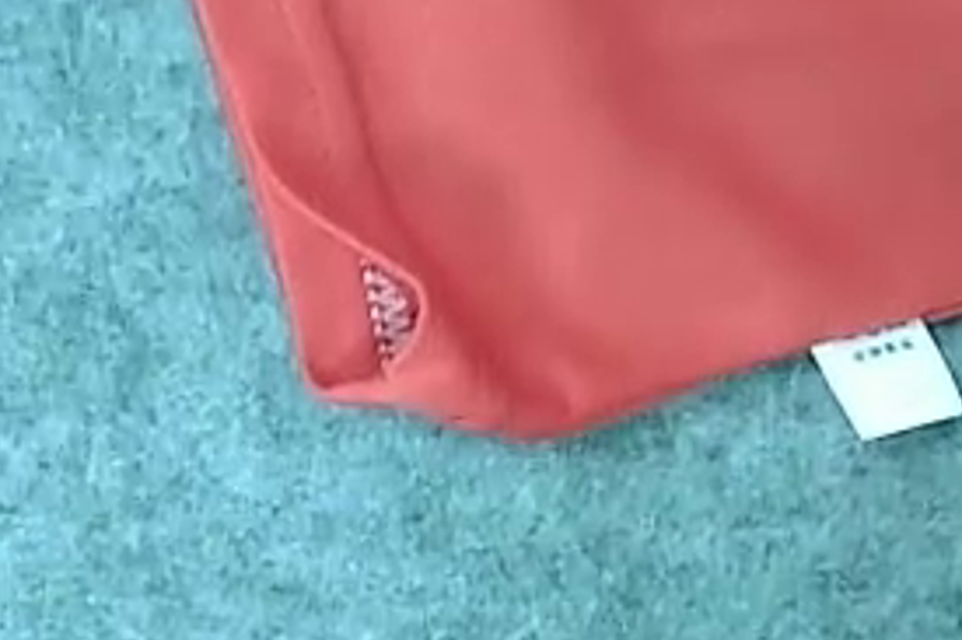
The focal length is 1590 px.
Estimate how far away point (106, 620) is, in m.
0.23
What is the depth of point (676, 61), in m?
0.21
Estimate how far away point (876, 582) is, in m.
0.23
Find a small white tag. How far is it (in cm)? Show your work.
Location: (886, 382)
Edge pixels: (834, 396), (949, 367)
Span in pixels = √((949 − 834)² + (396 − 367)²) = 119 px
Actual span ≈ 1.6 cm
Depth = focal length × actual span ÷ span in pixels = 1590 × 1.6 ÷ 119 = 21.4 cm
